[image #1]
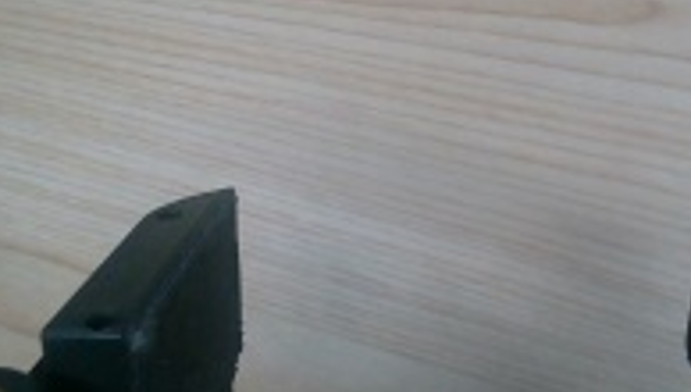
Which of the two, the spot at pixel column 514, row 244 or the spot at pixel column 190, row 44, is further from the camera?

That's the spot at pixel column 190, row 44.

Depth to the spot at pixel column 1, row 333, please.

Maybe 15.3 cm.

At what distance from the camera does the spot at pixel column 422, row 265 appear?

About 14.8 cm.

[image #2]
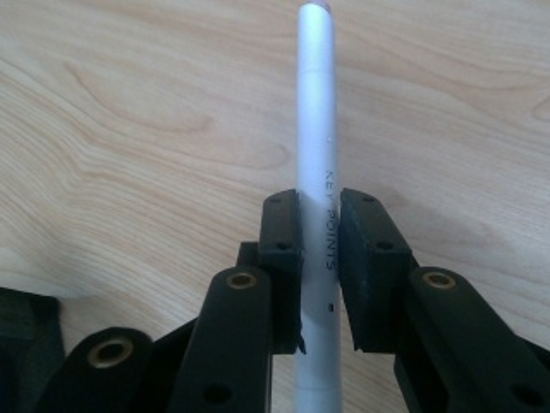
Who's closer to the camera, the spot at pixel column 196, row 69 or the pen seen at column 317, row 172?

The pen seen at column 317, row 172 is nearer.

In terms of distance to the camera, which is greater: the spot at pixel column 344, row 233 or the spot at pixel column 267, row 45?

The spot at pixel column 267, row 45 is more distant.

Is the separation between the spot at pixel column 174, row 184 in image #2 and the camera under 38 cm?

Yes

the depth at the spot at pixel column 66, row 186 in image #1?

Its depth is about 16.9 cm.

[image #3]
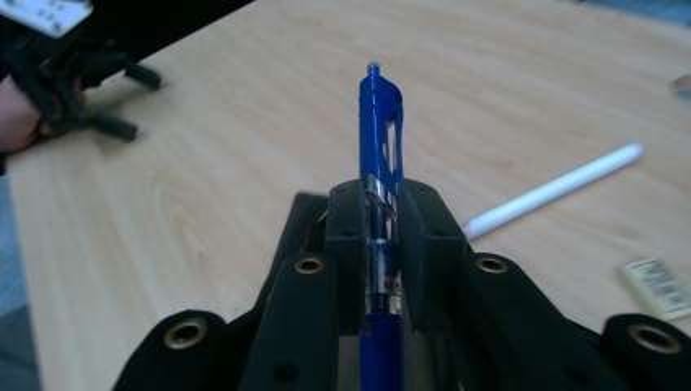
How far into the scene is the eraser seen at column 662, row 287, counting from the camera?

The depth is 19.2 cm.

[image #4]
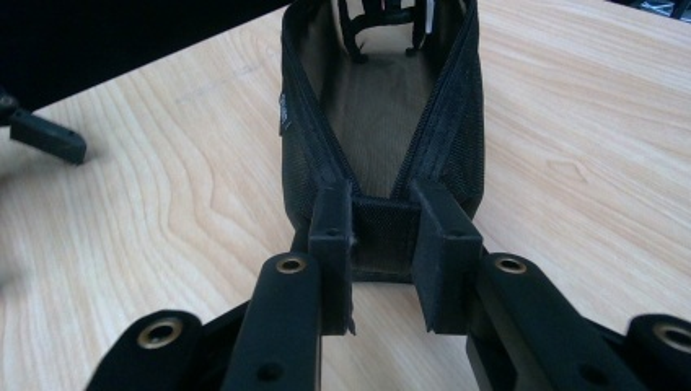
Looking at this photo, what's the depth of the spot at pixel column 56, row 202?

Close to 22.0 cm.

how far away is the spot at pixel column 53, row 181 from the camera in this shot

Maybe 23.3 cm.

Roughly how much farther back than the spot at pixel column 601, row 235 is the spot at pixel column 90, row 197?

5.5 cm farther.

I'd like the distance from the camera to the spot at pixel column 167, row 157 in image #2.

Roughly 17.3 cm.

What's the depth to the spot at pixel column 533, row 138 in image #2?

14.1 cm.

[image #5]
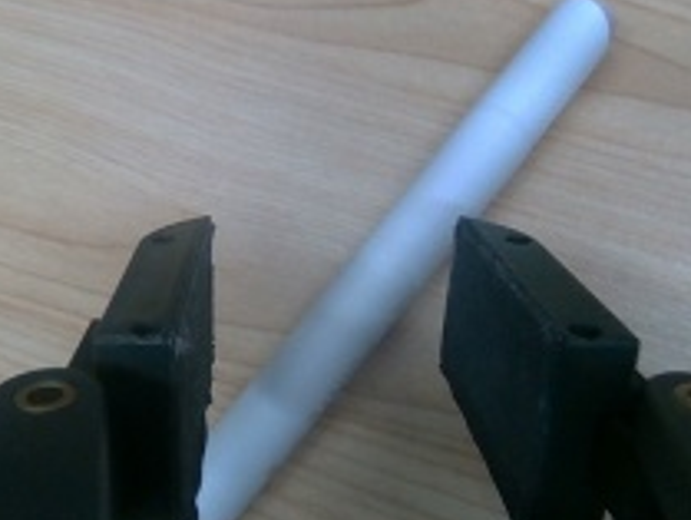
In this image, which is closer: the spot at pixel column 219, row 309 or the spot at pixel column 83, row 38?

That's the spot at pixel column 219, row 309.

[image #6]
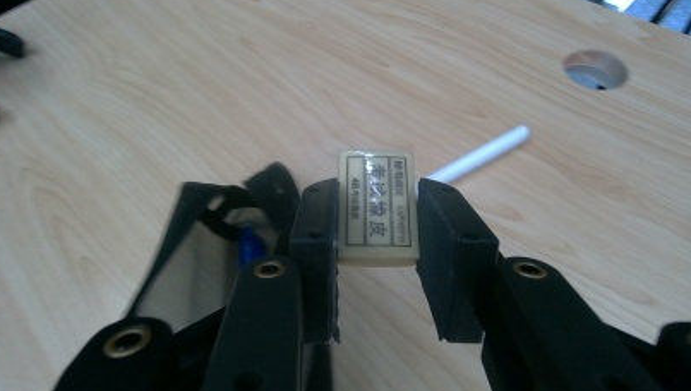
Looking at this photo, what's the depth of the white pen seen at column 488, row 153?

It's 26.8 cm away.

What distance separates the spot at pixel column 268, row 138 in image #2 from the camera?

Close to 16.5 cm.

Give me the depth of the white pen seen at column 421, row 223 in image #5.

The depth is 12.3 cm.

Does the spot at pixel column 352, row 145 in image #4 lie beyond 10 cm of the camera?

Yes

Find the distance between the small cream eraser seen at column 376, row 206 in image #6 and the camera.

That's 9.1 cm.

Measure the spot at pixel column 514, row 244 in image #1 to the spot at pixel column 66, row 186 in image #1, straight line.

Best guess: 9.5 cm.

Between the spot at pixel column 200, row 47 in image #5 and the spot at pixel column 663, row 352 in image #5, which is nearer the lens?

The spot at pixel column 663, row 352 in image #5, it seems.

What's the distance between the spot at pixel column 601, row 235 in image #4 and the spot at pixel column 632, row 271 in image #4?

My estimate is 1.9 cm.

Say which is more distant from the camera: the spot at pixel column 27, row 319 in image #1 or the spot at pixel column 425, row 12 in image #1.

I think the spot at pixel column 425, row 12 in image #1.

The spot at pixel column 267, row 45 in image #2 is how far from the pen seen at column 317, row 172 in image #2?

roughly 10.9 cm

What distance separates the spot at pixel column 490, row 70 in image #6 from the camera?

32.3 cm.

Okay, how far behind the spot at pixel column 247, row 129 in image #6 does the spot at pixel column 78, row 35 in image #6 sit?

Around 9.0 cm deeper.

